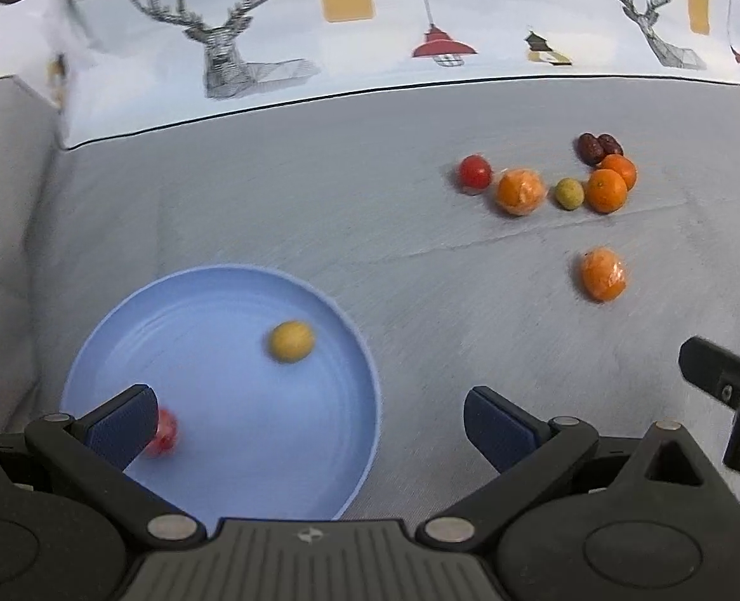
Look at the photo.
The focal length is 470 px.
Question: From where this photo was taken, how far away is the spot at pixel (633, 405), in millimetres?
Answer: About 290 mm.

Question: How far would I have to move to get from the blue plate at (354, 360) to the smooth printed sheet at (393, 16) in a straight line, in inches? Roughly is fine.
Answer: About 17 in.

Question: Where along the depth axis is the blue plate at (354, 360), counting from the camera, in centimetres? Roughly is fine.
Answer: About 29 cm.

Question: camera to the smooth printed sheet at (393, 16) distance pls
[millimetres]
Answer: About 494 mm.

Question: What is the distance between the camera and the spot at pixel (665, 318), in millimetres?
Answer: About 326 mm.

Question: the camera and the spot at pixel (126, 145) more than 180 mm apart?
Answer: Yep.

